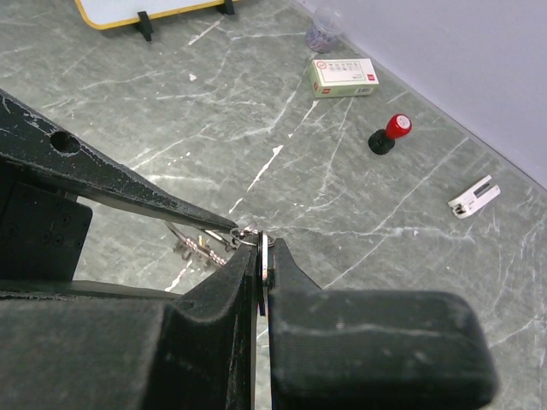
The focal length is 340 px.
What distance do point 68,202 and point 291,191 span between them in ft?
1.218

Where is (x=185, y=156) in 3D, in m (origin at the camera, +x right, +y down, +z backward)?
(-0.137, -0.066, -0.484)

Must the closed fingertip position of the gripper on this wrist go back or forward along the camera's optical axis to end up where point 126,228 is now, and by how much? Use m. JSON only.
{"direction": "forward", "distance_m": 0.282}

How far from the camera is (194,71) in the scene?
1.757 feet

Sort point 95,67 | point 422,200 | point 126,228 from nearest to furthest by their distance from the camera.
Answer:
point 126,228
point 95,67
point 422,200

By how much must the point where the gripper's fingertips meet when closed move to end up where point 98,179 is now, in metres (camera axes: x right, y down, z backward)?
(-0.066, -0.026, 0.022)

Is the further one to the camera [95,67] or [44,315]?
[95,67]

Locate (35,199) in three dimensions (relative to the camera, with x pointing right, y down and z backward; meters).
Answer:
(-0.104, -0.001, -0.141)

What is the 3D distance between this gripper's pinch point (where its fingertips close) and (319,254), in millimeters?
351

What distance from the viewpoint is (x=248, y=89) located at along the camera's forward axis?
0.551 m

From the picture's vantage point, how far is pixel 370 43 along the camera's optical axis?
2.144ft

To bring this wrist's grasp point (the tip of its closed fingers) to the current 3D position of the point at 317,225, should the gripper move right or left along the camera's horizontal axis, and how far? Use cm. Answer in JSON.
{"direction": "right", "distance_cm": 5.9}

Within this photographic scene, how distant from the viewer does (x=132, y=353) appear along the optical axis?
3.1 cm

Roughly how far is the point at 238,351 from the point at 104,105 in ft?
1.671

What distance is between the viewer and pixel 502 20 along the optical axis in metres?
0.506

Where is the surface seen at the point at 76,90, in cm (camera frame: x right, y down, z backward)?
(-28.9, -15.9, -47.3)

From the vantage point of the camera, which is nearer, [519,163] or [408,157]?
[408,157]

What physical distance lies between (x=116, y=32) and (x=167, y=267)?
377 millimetres

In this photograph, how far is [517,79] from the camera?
21.86 inches

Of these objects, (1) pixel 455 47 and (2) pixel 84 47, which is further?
(1) pixel 455 47

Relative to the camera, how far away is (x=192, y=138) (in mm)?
497

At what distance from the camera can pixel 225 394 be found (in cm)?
6.1

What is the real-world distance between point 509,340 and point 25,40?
33.90 inches

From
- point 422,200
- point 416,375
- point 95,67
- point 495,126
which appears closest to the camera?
point 416,375

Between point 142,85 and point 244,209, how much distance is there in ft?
0.801

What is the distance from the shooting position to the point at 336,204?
52.5cm

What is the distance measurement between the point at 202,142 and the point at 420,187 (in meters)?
0.373
